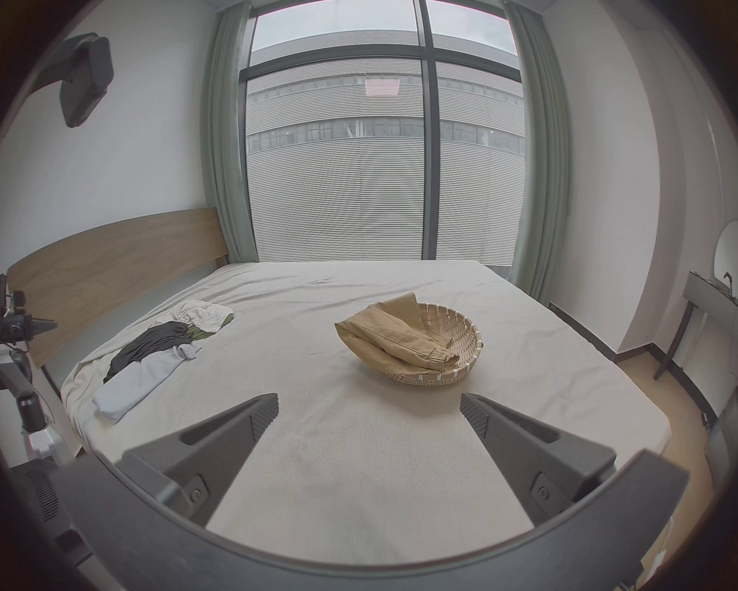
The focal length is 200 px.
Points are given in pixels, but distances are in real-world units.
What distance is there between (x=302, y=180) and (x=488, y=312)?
1466 mm

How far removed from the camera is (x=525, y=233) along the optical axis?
1170 mm

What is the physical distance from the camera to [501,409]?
0.07 m

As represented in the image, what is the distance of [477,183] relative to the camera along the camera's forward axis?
3.920 feet

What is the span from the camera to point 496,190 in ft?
3.92

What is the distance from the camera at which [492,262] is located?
1.40 metres

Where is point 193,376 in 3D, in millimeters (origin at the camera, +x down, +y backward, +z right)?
(212, -403, -465)

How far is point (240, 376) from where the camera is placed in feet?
1.39

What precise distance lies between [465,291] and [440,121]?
1.20 meters

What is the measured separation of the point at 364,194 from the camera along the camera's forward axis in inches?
53.70

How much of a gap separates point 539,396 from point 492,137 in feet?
5.34

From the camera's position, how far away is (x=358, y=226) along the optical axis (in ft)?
4.76

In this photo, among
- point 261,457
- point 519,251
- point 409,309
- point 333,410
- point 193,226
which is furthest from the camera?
point 519,251

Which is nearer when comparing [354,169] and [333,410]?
[333,410]

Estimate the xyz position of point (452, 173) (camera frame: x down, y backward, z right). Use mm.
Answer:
(-853, -1186, 585)

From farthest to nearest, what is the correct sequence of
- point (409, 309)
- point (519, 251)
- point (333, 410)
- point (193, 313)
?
point (519, 251) > point (193, 313) > point (409, 309) > point (333, 410)

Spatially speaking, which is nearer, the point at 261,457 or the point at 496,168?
the point at 261,457

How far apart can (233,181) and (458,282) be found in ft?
5.35

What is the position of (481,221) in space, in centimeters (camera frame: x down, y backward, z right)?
(-55.0, -129.6, 83.3)

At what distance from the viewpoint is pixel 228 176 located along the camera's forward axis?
1120 millimetres

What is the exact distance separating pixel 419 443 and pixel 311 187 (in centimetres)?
158.0

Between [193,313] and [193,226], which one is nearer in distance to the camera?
[193,313]

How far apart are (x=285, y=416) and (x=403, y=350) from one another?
0.858 feet
